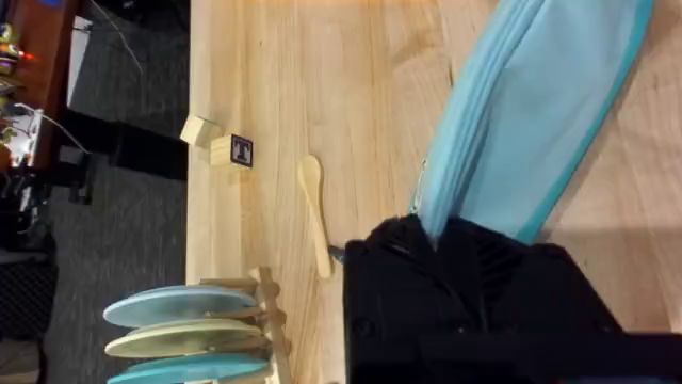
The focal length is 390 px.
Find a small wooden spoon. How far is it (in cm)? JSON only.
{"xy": [309, 165], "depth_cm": 35.2}
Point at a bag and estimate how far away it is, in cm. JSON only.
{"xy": [544, 76], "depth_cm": 18.8}
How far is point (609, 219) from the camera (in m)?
0.227
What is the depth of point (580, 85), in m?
0.193
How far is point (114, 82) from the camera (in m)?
2.472
